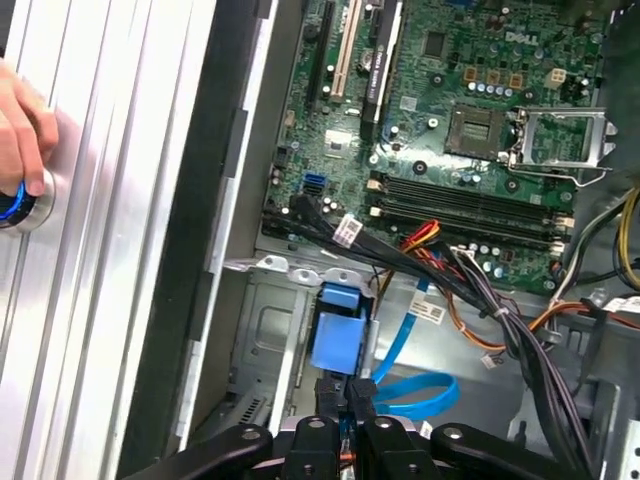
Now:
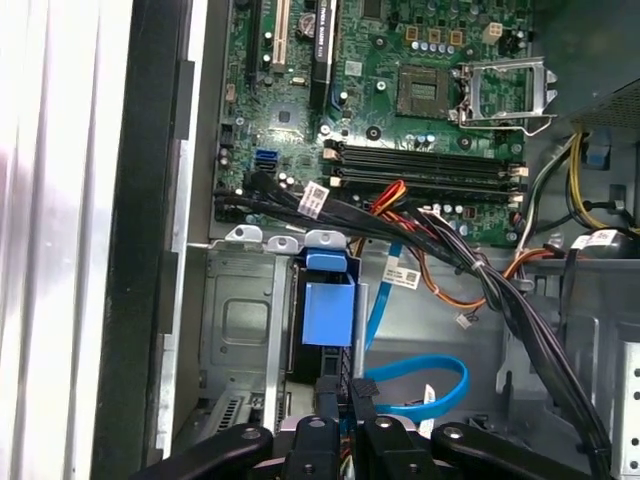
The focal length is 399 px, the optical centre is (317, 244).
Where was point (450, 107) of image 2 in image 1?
[501, 149]
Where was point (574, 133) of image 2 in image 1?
[632, 187]
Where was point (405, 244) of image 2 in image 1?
[432, 281]
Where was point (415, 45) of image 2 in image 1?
[472, 86]
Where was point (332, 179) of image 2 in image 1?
[372, 209]
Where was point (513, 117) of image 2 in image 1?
[565, 166]
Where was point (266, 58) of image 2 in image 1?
[326, 89]
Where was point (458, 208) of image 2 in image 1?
[495, 250]
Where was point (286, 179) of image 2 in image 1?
[330, 204]
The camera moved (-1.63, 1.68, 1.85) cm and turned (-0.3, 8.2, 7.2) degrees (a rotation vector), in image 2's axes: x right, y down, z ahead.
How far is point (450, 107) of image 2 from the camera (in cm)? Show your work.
Match in image 1: (501, 149)
Lens distortion: small
With the camera's turn undone = (501, 149) rotated by (0.3, -8.2, -7.2) degrees = (423, 134)
Shift in x = 423 - 450 = -27 px
Pixels from centre = 423 - 317 = 106 px
Depth = (focal length * move right - pixels from centre * move ahead) / shift = (399 * (-1.63) - 106 * 1.85) / (-27) = (-650.37 - 196.1) / (-27) = -846.47 / (-27) = 31.4 cm
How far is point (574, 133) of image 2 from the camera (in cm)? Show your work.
Match in image 1: (632, 187)
Lens distortion: small
With the camera's turn undone = (632, 187) rotated by (0.3, -8.2, -7.2) degrees = (540, 158)
Shift in x = 540 - 574 = -34 px
Pixels from centre = 540 - 317 = 223 px
Depth = (focal length * move right - pixels from centre * move ahead) / shift = (399 * (-1.63) - 223 * 1.85) / (-34) = (-650.37 - 412.55) / (-34) = -1062.92 / (-34) = 31.3 cm
